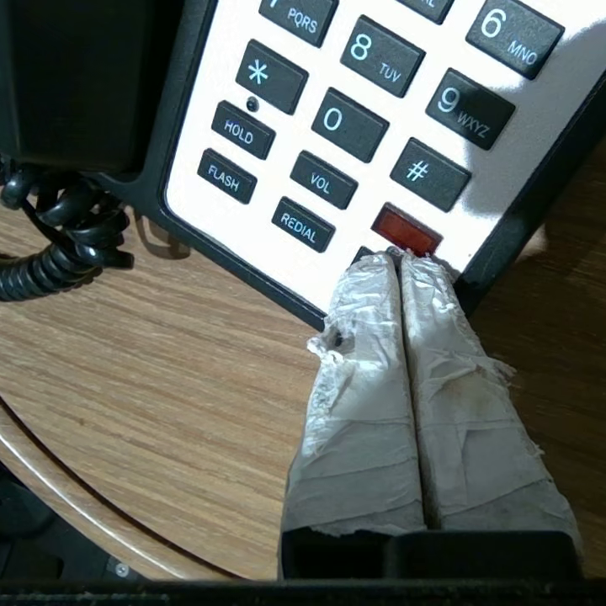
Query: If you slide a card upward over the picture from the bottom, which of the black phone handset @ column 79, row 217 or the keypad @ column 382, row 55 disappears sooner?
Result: the black phone handset
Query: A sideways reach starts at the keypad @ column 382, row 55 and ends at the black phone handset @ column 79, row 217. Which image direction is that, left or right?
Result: left
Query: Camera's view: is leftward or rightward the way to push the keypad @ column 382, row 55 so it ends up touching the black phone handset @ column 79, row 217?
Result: leftward
